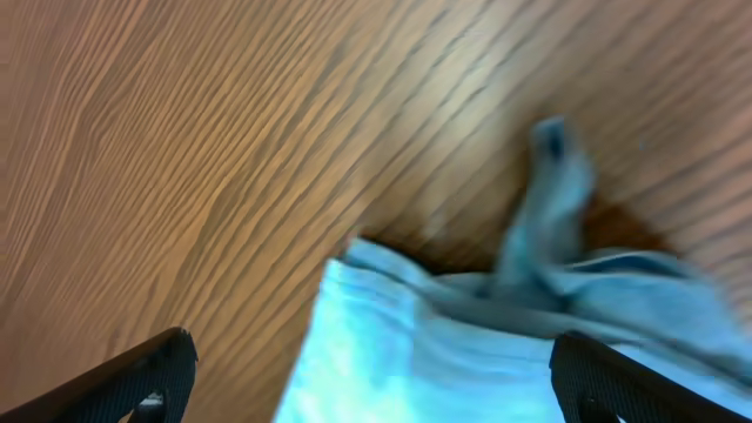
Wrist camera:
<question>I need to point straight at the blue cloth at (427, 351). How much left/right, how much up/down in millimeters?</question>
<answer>24 to the right and 59 down</answer>
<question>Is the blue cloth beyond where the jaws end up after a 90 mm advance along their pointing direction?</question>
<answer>no</answer>
